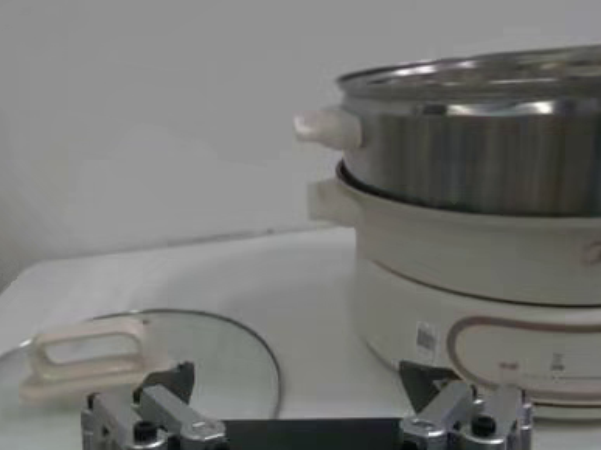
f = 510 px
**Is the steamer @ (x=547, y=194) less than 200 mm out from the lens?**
no

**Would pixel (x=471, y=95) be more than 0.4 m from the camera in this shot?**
no

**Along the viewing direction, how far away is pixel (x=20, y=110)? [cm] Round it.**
65 cm

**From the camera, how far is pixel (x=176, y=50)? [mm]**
650 mm

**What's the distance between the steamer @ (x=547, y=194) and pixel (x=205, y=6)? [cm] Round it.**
50 cm

